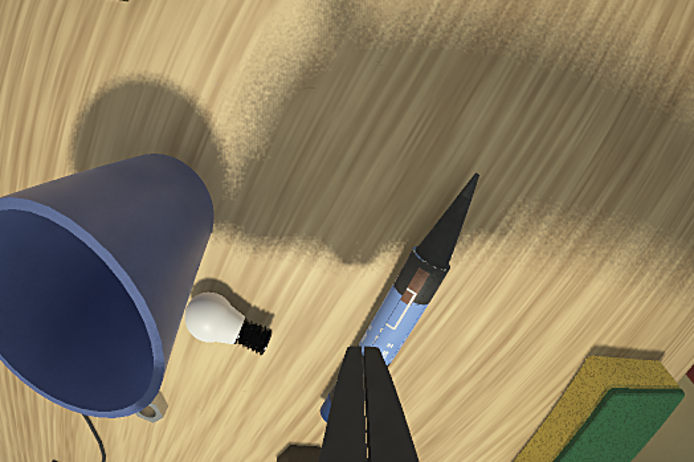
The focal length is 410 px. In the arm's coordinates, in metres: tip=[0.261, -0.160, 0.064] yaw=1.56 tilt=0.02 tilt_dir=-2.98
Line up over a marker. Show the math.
Marker: pixel (415, 285)
Where the gripper would land: (358, 280)
Gap right in the picture ≈ 0.022 m
Gap up in the picture ≈ 0.008 m
Picture right, in the arm's axes = (cos(yaw), sin(yaw)) = (cos(1.56), sin(1.56)) = (0.011, 1.000)
Picture up, in the arm's axes = (-sin(yaw), cos(yaw)) = (-1.000, 0.011)
Move = gap right · picture right + gap up · picture up = 0.022 · (0.011, 1.000) + 0.008 · (-1.000, 0.011) = (-0.008, 0.022) m
Target = tip + move = (0.261, -0.160) + (-0.008, 0.022) = (0.253, -0.138) m
Length of the move = √((-0.008)² + 0.022²) = 0.023 m
Already lined up (within 0.02 m)? 0.023 ≥ 0.02, so no
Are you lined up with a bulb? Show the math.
Bulb: pixel (224, 323)
Where the gripper would land: (358, 280)
Gap right in the picture ≈ -0.057 m
Gap up in the picture ≈ -0.014 m
Picture right, in the arm's axes = (cos(yaw), sin(yaw)) = (cos(1.56), sin(1.56)) = (0.011, 1.000)
Picture up, in the arm's axes = (-sin(yaw), cos(yaw)) = (-1.000, 0.011)
Move = gap right · picture right + gap up · picture up = -0.057 · (0.011, 1.000) + (-0.014) · (-1.000, 0.011) = (0.013, -0.057) m
Target = tip + move = (0.261, -0.160) + (0.013, -0.057) = (0.274, -0.217) m
Length of the move = √(0.013² + (-0.057)²) = 0.058 m
Lined up (within 0.02 m)? 0.058 ≥ 0.02, so no
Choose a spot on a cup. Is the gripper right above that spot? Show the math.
Cup: pixel (73, 291)
Where the gripper would land: (358, 280)
Gap right in the picture ≈ -0.110 m
Gap up in the picture ≈ 0.014 m (as if seen from straight overhead; perspective puts the point's pixel below the landing spot)
Picture right, in the arm's axes = (cos(yaw), sin(yaw)) = (cos(1.56), sin(1.56)) = (0.011, 1.000)
Picture up, in the arm's axes = (-sin(yaw), cos(yaw)) = (-1.000, 0.011)
Move = gap right · picture right + gap up · picture up = -0.110 · (0.011, 1.000) + 0.014 · (-1.000, 0.011) = (-0.015, -0.110) m
Target = tip + move = (0.261, -0.160) + (-0.015, -0.110) = (0.246, -0.270) m
Length of the move = √((-0.015)² + (-0.110)²) = 0.111 m
Lined up (within 0.02 m)? 0.111 ≥ 0.02, so no
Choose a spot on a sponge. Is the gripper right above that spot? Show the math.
Sponge: pixel (595, 430)
Where the gripper would land: (358, 280)
Gap right in the picture ≈ 0.138 m
Gap up in the picture ≈ -0.078 m
Picture right, in the arm's axes = (cos(yaw), sin(yaw)) = (cos(1.56), sin(1.56)) = (0.011, 1.000)
Picture up, in the arm's axes = (-sin(yaw), cos(yaw)) = (-1.000, 0.011)
Move = gap right · picture right + gap up · picture up = 0.138 · (0.011, 1.000) + (-0.078) · (-1.000, 0.011) = (0.080, 0.137) m
Target = tip + move = (0.261, -0.160) + (0.080, 0.137) = (0.341, -0.023) m
Length of the move = √(0.080² + 0.137²) = 0.159 m
Lined up (within 0.02 m)? 0.159 ≥ 0.02, so no
